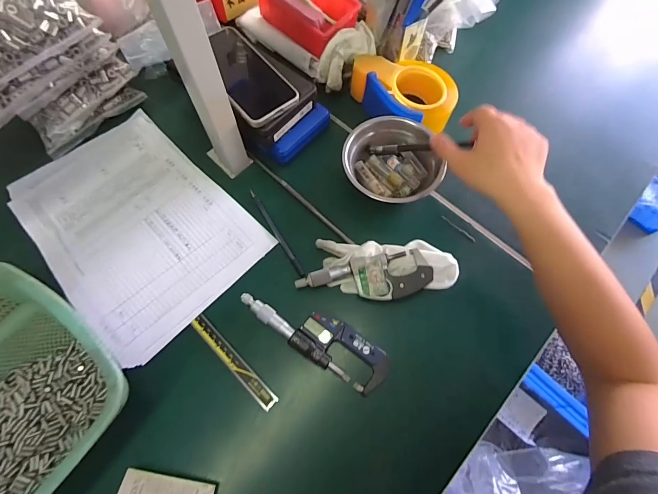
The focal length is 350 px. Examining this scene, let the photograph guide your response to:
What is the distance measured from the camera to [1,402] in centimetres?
35.0

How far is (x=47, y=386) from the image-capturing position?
0.36 metres

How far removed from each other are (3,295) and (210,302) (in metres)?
0.21

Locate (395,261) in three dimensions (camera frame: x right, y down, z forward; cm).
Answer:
(8.0, 1.7, 41.7)

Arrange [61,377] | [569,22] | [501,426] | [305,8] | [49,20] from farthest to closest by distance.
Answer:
[569,22], [501,426], [305,8], [49,20], [61,377]

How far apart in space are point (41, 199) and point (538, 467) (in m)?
0.92

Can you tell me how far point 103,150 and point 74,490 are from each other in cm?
41.0

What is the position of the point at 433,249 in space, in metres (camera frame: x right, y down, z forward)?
(0.128, 0.003, 0.425)

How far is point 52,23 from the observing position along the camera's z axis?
397 mm

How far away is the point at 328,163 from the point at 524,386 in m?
0.61

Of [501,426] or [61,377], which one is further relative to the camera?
[501,426]

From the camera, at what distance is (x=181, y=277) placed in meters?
0.42

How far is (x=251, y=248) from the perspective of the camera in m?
0.44

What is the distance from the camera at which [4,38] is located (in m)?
0.39

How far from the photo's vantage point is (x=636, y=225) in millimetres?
1214

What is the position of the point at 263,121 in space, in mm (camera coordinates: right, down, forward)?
(-80, -153, 423)

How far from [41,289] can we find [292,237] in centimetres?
26.4

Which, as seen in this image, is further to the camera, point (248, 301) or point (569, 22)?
point (569, 22)

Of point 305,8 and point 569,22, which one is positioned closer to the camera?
point 305,8

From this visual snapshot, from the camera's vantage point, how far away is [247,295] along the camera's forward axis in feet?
1.33

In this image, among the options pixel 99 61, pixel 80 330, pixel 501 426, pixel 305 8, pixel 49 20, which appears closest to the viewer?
pixel 80 330

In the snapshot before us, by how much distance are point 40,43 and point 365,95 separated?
0.40 m

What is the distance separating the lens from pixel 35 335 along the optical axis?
15.10 inches
